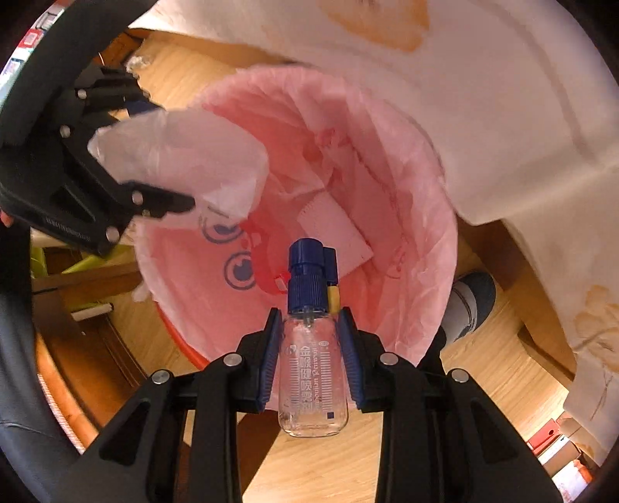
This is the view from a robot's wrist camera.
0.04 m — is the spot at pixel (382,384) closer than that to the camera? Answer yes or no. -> No
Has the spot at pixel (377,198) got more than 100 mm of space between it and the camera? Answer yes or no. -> Yes
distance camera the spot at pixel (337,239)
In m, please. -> Close to 0.340 m.
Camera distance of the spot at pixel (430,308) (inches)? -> It's roughly 5.6 in from the lens.
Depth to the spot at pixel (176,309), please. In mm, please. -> Roughly 231 mm from the viewpoint.
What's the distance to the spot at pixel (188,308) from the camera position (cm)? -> Roughly 24.3 cm.
